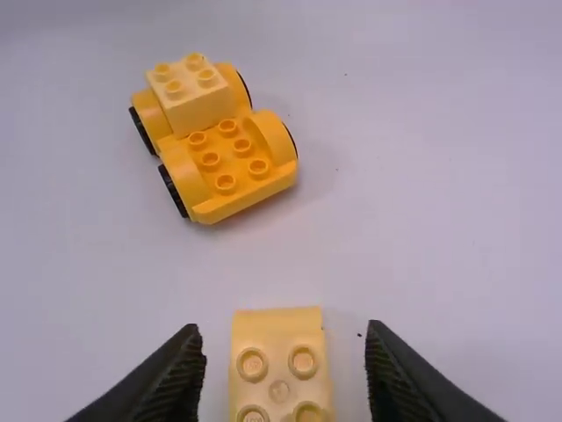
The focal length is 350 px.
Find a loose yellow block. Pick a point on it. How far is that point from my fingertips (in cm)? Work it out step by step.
Where the fingertips would meet: at (284, 341), depth ≈ 9.5 cm
Loose yellow block: at (279, 339), depth ≈ 10.9 cm
Ahead = object depth - fingertip depth = 10.9 - 9.5 = 1.4 cm
Right of the fingertips ≈ -0.1 cm
Down from the fingertips ≈ 0.5 cm
Straight-line distance = sqrt(ahead^2 + right^2 + down^2) = sqrt(1.4^2 + (-0.1)^2 + 0.5^2) = 1.5 cm
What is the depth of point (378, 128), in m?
0.20
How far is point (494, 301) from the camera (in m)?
0.14
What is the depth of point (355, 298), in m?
0.14
